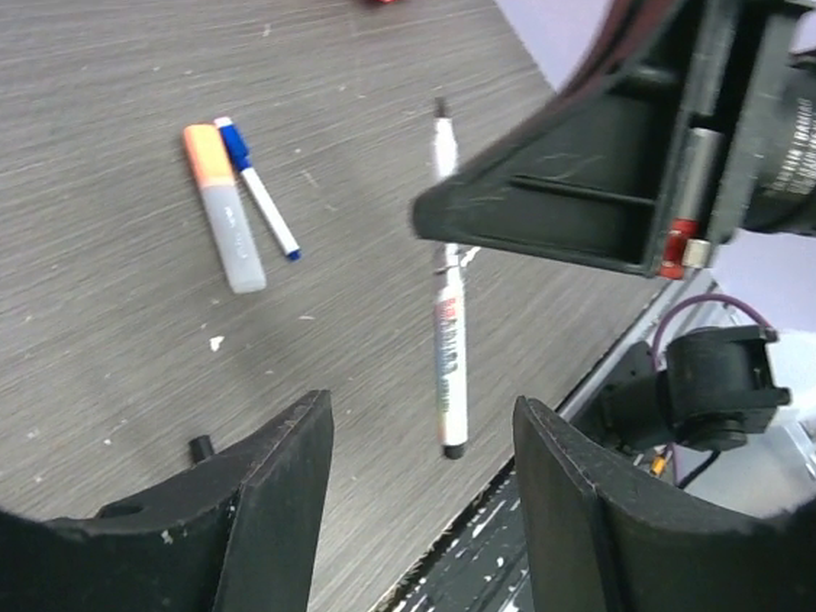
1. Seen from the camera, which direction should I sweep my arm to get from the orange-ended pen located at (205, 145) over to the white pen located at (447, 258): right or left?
right
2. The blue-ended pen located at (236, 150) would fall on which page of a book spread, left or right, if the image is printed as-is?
left
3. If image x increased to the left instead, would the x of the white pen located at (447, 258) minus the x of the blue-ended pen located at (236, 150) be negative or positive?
negative
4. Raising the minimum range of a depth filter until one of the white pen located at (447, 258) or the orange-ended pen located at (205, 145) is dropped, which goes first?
the white pen
